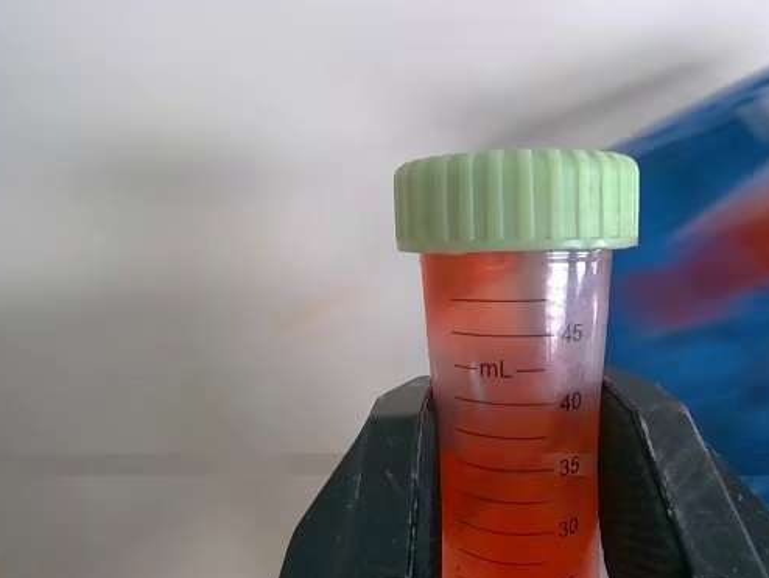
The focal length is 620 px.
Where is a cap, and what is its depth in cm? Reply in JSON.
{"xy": [502, 200], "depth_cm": 7.5}
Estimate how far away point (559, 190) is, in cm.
7.5
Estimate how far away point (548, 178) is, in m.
0.075
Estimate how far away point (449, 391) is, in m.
0.086
